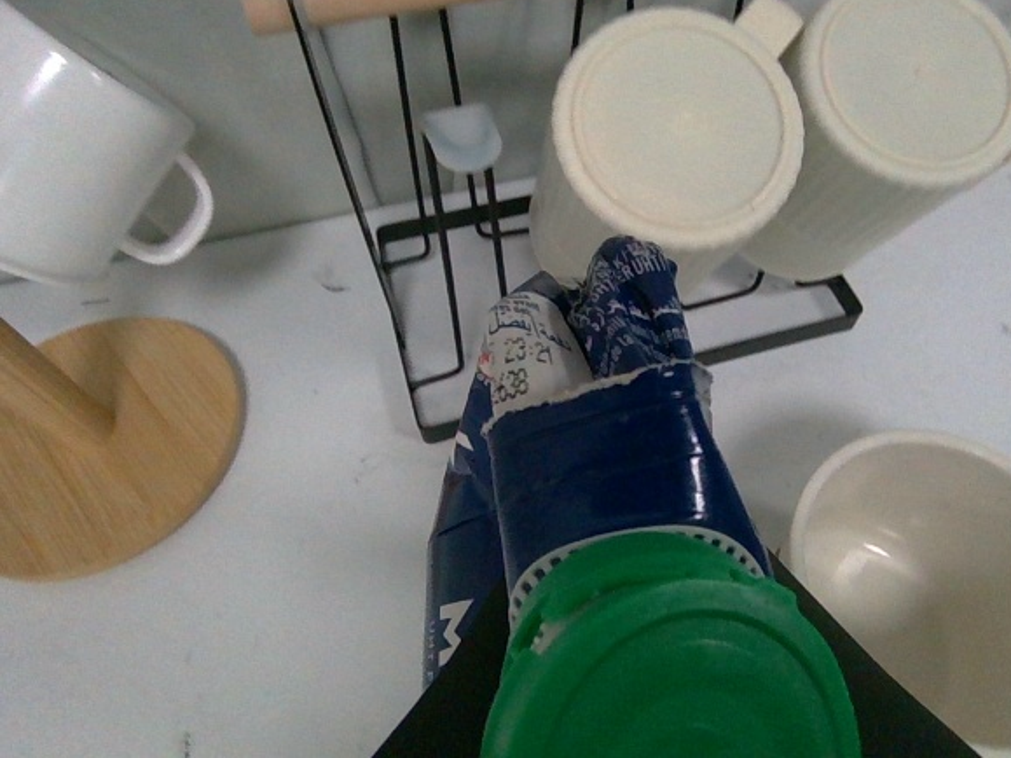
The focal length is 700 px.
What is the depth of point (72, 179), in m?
0.210
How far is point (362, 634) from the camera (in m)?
0.268
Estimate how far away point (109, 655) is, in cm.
26.3
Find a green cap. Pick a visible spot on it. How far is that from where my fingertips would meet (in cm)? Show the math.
Where the fingertips would meet: at (619, 496), depth ≈ 10.2 cm
Green cap: at (673, 662), depth ≈ 5.4 cm
Ahead = object depth − fingertip depth = 5.4 − 10.2 = -4.8 cm
Right of the fingertips ≈ 0.0 cm
Down from the fingertips ≈ 0.3 cm
Straight-line distance = √(ahead² + right² + down²) = √((-4.8)² + 0.0² + 0.3²) = 4.8 cm
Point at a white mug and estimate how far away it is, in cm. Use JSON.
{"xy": [70, 156], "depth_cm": 20.7}
